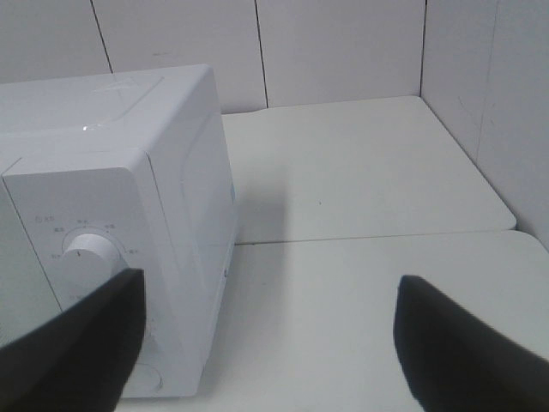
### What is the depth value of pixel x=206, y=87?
0.484 m.

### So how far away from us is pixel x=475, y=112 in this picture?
0.682 m.

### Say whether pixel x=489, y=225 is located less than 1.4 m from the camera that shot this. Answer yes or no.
Yes.

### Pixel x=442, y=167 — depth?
0.686 m.

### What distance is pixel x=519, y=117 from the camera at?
0.554 m.

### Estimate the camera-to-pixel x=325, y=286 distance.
0.498 m.

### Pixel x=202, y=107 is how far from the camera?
0.460 m.

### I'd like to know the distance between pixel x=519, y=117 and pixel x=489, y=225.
0.144 m.

